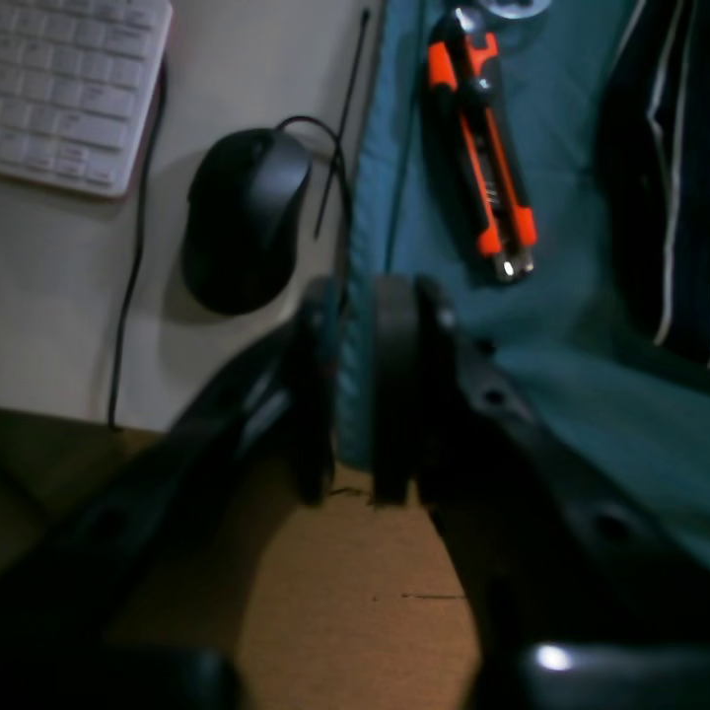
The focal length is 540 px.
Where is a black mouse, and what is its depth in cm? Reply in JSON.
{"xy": [248, 188], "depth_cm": 28.0}
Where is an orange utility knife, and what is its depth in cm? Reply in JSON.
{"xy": [466, 95], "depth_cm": 29.2}
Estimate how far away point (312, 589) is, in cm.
98.4
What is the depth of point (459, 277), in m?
0.29
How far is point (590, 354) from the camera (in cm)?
28.0
